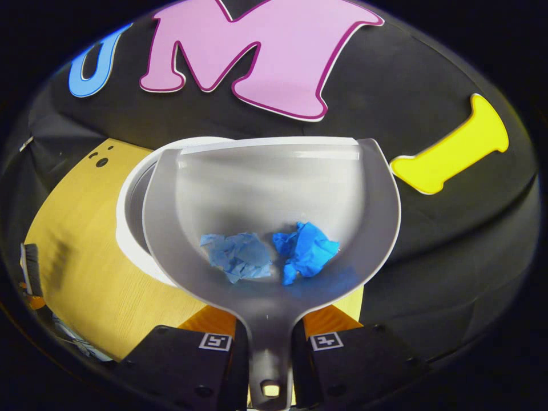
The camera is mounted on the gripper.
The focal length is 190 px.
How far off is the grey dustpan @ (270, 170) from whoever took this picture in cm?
15.4 cm

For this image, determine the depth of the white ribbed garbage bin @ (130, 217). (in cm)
15.5 cm

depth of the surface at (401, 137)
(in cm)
20.6 cm

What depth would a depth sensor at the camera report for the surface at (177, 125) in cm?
28.7 cm

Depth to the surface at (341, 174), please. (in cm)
14.9 cm

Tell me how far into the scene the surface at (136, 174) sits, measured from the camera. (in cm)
17.1 cm

